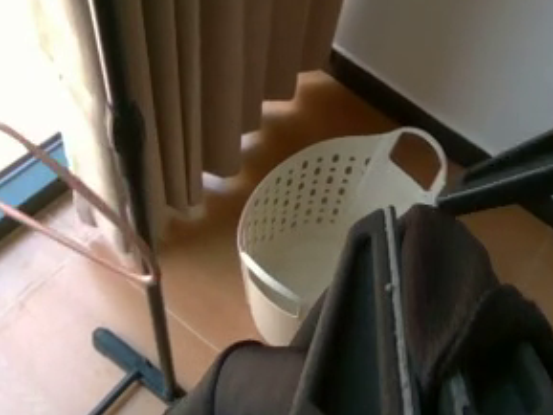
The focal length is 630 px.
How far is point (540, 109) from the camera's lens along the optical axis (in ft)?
4.476

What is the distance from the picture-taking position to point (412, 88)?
5.189 feet

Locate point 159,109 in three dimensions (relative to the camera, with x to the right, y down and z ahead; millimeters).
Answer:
(-206, -175, 1188)

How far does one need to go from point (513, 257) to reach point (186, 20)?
0.942 metres

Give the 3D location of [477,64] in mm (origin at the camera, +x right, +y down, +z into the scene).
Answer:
(457, -326, 1395)

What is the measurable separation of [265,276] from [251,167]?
596 mm

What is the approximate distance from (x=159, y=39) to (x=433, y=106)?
776mm

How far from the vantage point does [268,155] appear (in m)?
1.594

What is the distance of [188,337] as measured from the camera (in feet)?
4.327

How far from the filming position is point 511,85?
137.5 centimetres

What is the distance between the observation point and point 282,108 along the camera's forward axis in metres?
1.695

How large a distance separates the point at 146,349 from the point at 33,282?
28.3 cm

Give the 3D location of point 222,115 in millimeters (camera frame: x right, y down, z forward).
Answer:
(-103, -184, 1307)

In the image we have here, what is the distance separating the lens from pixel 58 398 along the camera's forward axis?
1221 millimetres

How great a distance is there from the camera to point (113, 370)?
1.264m

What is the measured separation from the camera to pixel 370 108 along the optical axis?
5.641 feet
